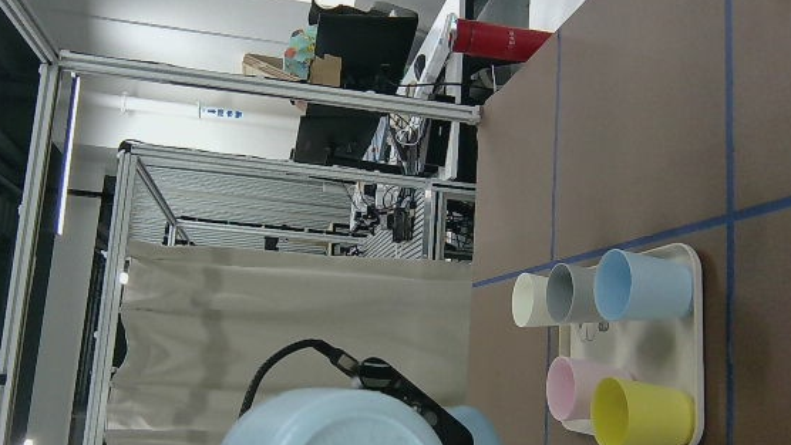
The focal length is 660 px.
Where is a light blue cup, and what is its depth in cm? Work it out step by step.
Location: (636, 286)
Endpoints: (643, 255), (643, 319)
Size in the image = 319 - 255 = 64 px
Real size: about 6.5 cm
Depth = focal length * real size / size in the image = 660 * 6.5 / 64 = 67.0 cm
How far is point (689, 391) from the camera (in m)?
0.68
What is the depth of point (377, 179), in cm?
211.7
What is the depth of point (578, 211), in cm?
96.8
